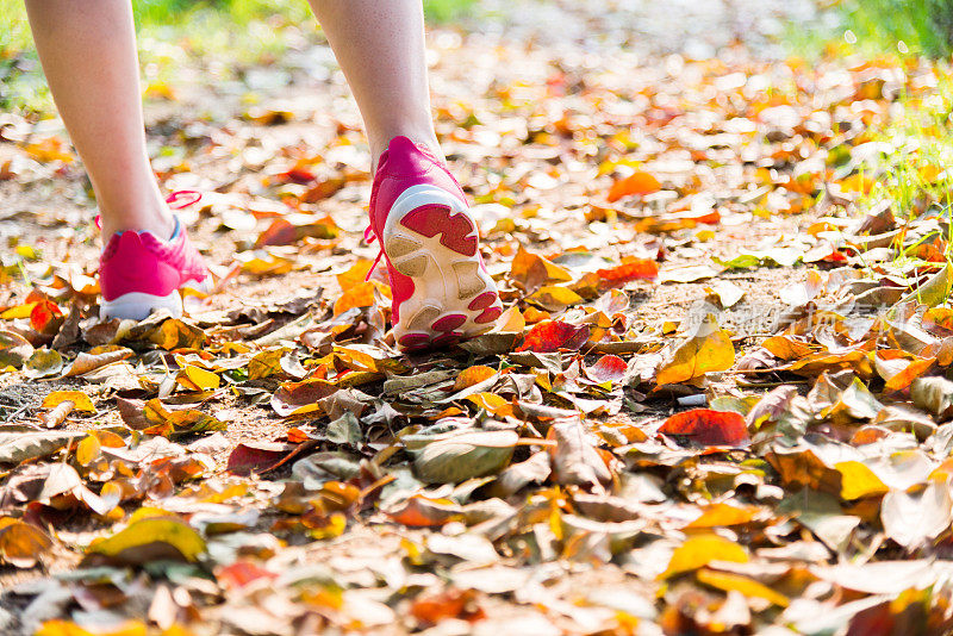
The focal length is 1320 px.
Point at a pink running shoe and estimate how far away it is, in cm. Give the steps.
Pixel: (429, 251)
Edges: (398, 137), (453, 340)
Span in the image = sqrt((453 - 398)^2 + (340 - 137)^2) = 210 px
Physical span ≈ 18.3 cm
Distance = focal length * physical span / span in the image = 1320 * 18.3 / 210 = 115.0 cm
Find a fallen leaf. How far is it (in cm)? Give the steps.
Pixel: (150, 542)
Edges: (87, 548), (204, 540)
Span in the image = sqrt((204 - 87)^2 + (548 - 540)^2) = 117 px
Physical span ≈ 8.0 cm
Distance = focal length * physical span / span in the image = 1320 * 8.0 / 117 = 90.3 cm
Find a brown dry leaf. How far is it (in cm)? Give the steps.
Pixel: (465, 456)
Edges: (413, 469), (518, 438)
Span in the image = sqrt((518 - 413)^2 + (469 - 438)^2) = 109 px
Physical span ≈ 8.2 cm
Distance = focal length * physical span / span in the image = 1320 * 8.2 / 109 = 99.3 cm
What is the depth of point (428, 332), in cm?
120.5
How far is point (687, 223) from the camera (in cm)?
161.2
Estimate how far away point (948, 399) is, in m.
1.025
